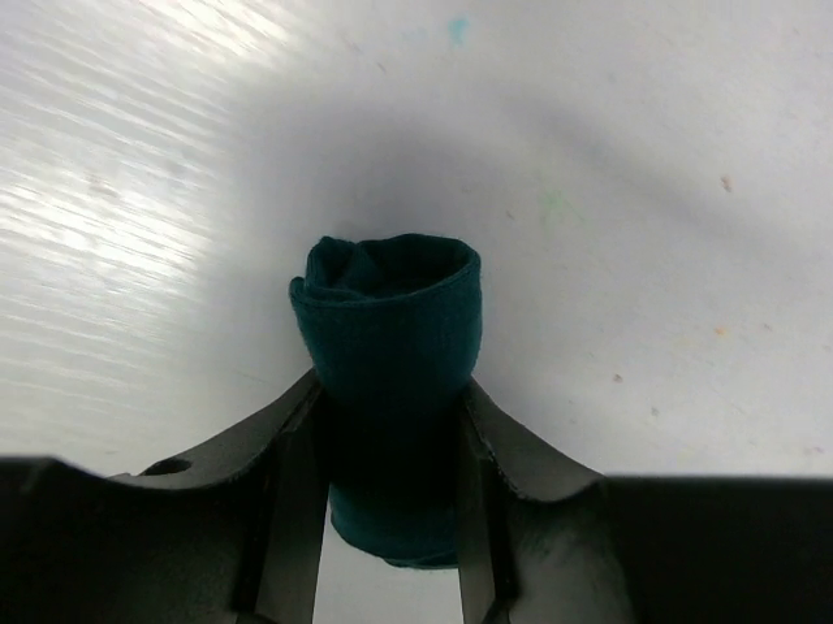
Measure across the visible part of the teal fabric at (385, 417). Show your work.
Real span ~ 8.9 cm
Endpoints: (385, 239), (385, 559)
Apparent span = 559 - 239 = 320 px
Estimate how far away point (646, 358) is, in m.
0.189
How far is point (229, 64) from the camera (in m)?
0.124
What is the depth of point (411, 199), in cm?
14.7
